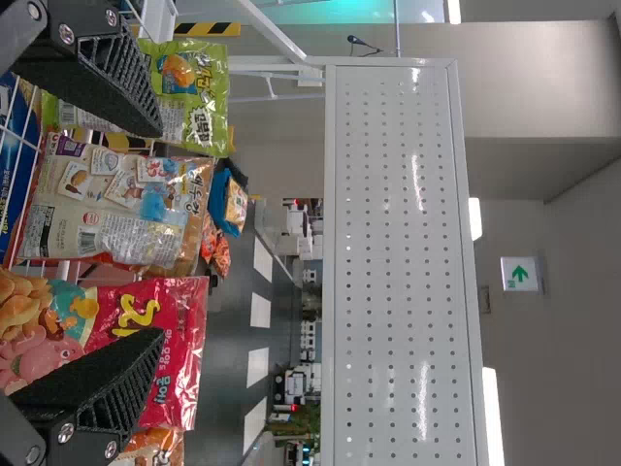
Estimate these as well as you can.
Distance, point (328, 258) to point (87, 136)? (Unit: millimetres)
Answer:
386
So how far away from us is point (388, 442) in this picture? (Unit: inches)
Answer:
16.7
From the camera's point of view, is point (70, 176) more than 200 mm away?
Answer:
Yes
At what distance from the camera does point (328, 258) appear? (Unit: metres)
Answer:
0.482
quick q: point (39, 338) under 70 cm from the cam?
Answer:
Yes
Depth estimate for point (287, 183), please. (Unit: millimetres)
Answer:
2251
